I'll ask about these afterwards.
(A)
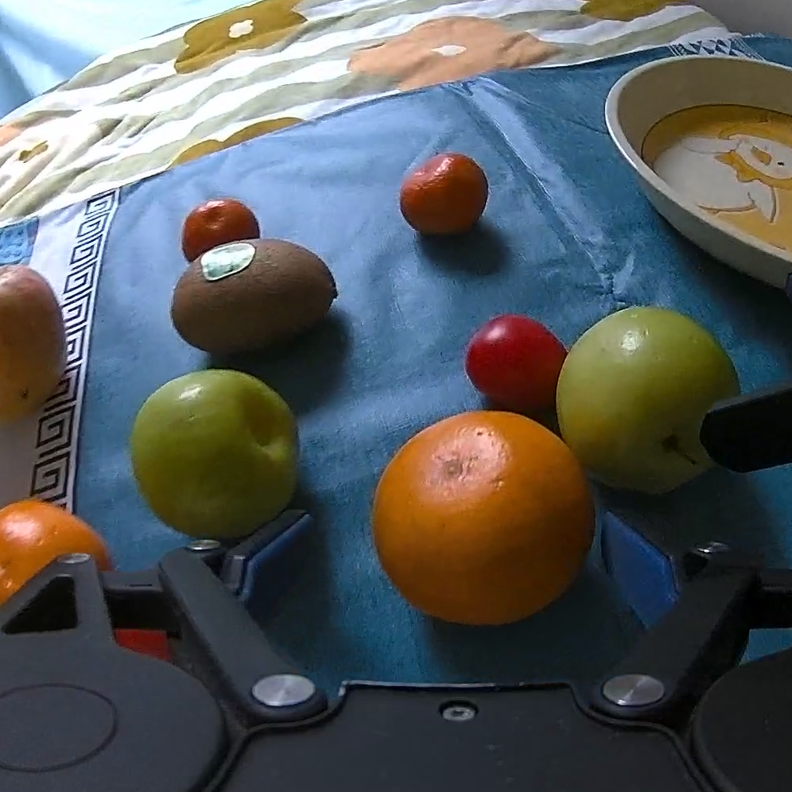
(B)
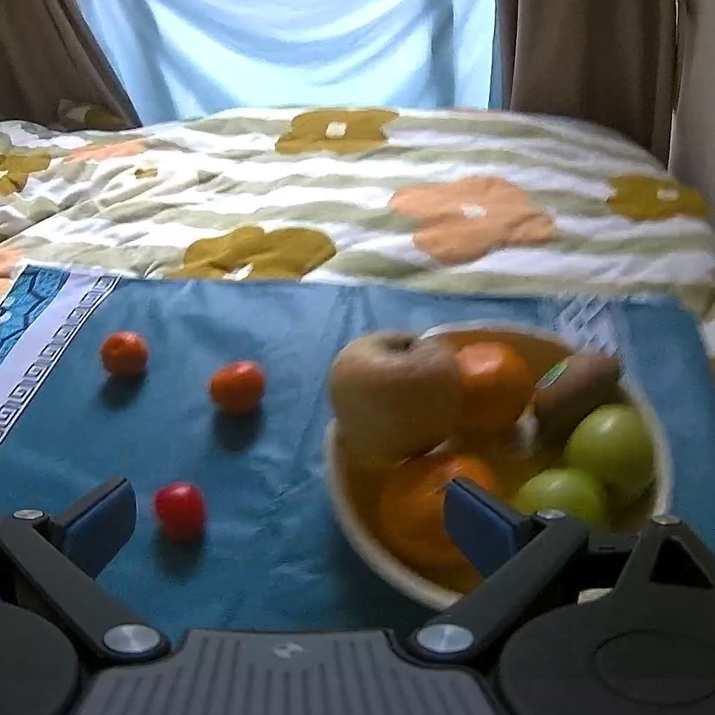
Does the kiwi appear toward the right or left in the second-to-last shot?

left

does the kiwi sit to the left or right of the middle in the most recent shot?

right

